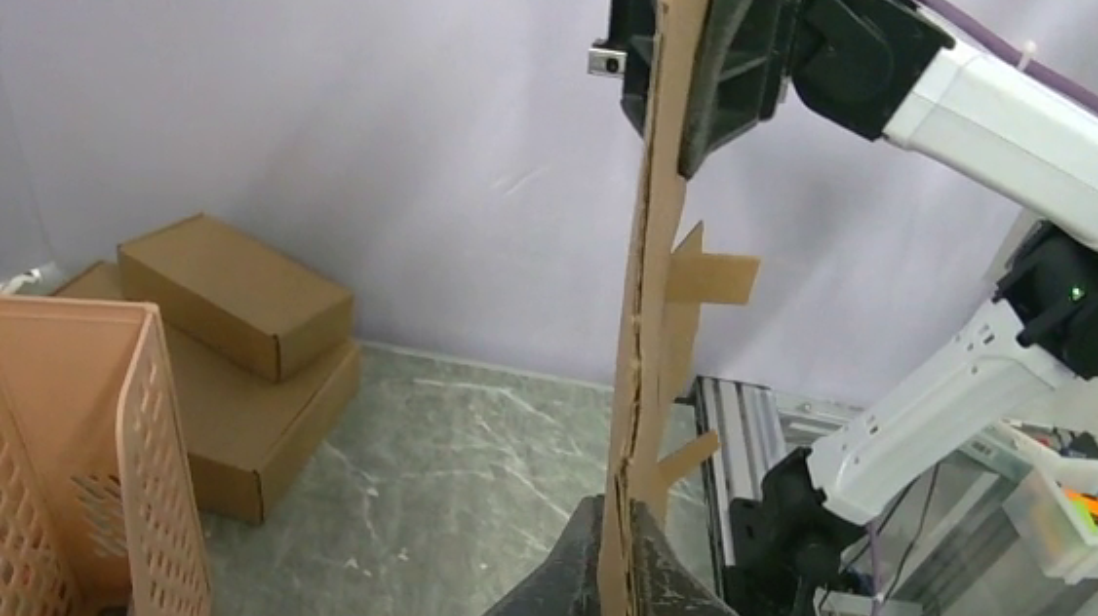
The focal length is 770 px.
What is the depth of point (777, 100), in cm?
29.4
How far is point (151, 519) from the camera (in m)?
0.40
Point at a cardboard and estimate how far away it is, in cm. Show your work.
Position in the image: (227, 289)
Edges: (132, 240), (333, 348)
Size in pixels = √((333 − 132)² + (348 − 240)²) = 228 px
True size ≈ 19.6 cm
Depth = focal length × true size ÷ size in pixels = 770 × 19.6 ÷ 228 = 66.2 cm
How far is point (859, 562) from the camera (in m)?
0.78
